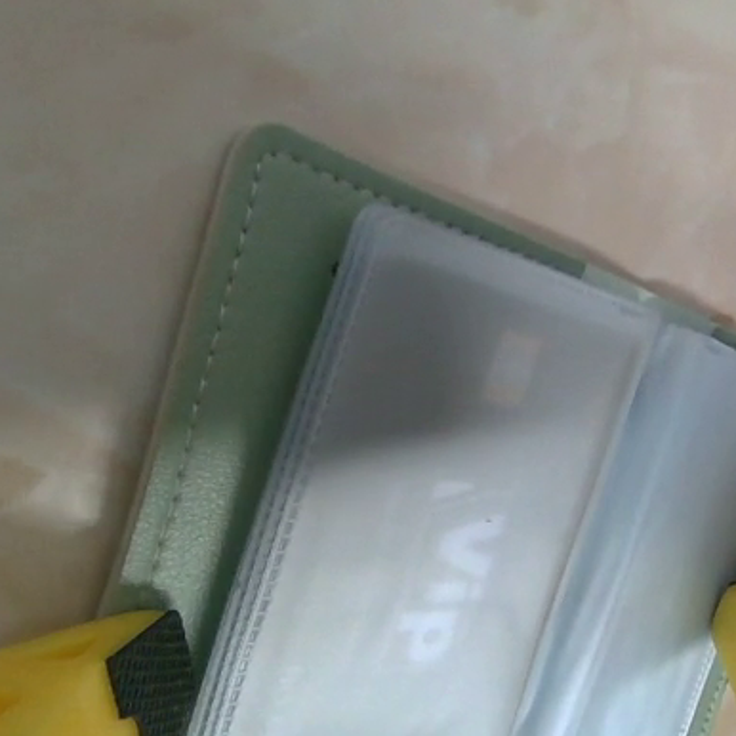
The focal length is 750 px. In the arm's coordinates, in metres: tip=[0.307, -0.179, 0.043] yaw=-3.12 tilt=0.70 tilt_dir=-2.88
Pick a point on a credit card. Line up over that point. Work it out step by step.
Credit card: at (435, 584)
Going straight down, the gripper lands at: (398, 592)
Offset right in the picture ≈ 0.007 m
Offset up in the picture ≈ -0.001 m
Picture right, in the arm's axes = (cos(yaw), sin(yaw)) = (cos(-3.12), sin(-3.12)) = (-1.000, -0.022)
Picture up, in the arm's axes = (-sin(yaw), cos(yaw)) = (0.022, -1.000)
Move = offset right × picture right + offset up × picture up = 0.007 × (-1.000, -0.022) + (-0.001) × (0.022, -1.000) = (-0.007, 0.001) m
Goal = tip + move = (0.307, -0.179) + (-0.007, 0.001) = (0.300, -0.178) m
Distance to move = √((-0.007)² + 0.001²) = 0.007 m
Lined up before the move (within 0.02 m)? 0.007 < 0.02, so yes
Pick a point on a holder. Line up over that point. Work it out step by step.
Holder: at (206, 468)
Going straight down, the gripper lands at: (398, 592)
Offset right in the picture ≈ -0.022 m
Offset up in the picture ≈ 0.021 m
Picture right, in the arm's axes = (cos(yaw), sin(yaw)) = (cos(-3.12), sin(-3.12)) = (-1.000, -0.022)
Picture up, in the arm's axes = (-sin(yaw), cos(yaw)) = (0.022, -1.000)
Move = offset right × picture right + offset up × picture up = -0.022 × (-1.000, -0.022) + 0.021 × (0.022, -1.000) = (0.022, -0.021) m
Goal = tip + move = (0.307, -0.179) + (0.022, -0.021) = (0.329, -0.200) m
Distance to move = √(0.022² + (-0.021)²) = 0.030 m
Lined up before the move (within 0.02 m)? 0.030 ≥ 0.02, so no
